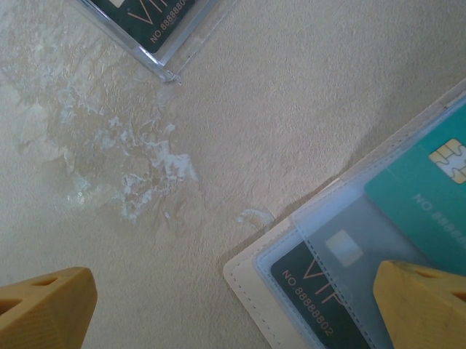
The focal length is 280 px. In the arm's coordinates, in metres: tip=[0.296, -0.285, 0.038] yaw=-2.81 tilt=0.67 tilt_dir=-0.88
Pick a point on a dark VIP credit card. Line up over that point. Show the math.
Dark VIP credit card: pixel (320, 280)
Going straight down, the gripper lands at: (246, 266)
Gap right in the image ≈ 0.028 m
Gap up in the image ≈ -0.002 m
Image right, in the arm's axes = (cos(yaw), sin(yaw)) = (cos(-2.81), sin(-2.81)) = (-0.946, -0.326)
Image up, in the arm's axes = (-sin(yaw), cos(yaw)) = (0.326, -0.946)
Move = gap right × image right + gap up × image up = 0.028 × (-0.946, -0.326) + (-0.002) × (0.326, -0.946) = (-0.027, -0.007) m
New position = tip + move = (0.296, -0.285) + (-0.027, -0.007) = (0.269, -0.292) m
Length of the move = √((-0.027)² + (-0.007)²) = 0.028 m
Lined up before moving (within 0.02 m)? 0.028 ≥ 0.02, so no
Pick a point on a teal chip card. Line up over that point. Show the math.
Teal chip card: pixel (429, 189)
Going straight down, the gripper lands at: (246, 266)
Gap right in the image ≈ 0.063 m
Gap up in the image ≈ 0.029 m
Image right, in the arm's axes = (cos(yaw), sin(yaw)) = (cos(-2.81), sin(-2.81)) = (-0.946, -0.326)
Image up, in the arm's axes = (-sin(yaw), cos(yaw)) = (0.326, -0.946)
Move = gap right × image right + gap up × image up = 0.063 × (-0.946, -0.326) + 0.029 × (0.326, -0.946) = (-0.050, -0.048) m
New position = tip + move = (0.296, -0.285) + (-0.050, -0.048) = (0.246, -0.333) m
Length of the move = √((-0.050)² + (-0.048)²) = 0.069 m
Lined up before moving (within 0.02 m)? 0.069 ≥ 0.02, so no
